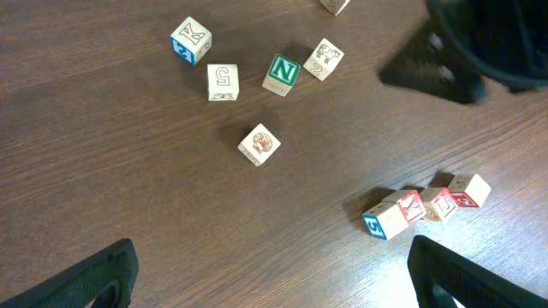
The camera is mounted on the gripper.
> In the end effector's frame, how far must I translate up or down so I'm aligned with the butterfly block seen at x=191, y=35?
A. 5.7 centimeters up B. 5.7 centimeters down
A
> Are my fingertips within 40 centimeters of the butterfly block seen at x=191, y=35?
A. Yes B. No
A
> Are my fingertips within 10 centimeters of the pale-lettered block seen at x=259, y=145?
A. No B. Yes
A
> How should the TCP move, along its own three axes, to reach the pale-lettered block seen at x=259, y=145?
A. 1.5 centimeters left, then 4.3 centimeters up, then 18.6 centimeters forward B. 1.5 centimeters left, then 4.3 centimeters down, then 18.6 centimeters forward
B
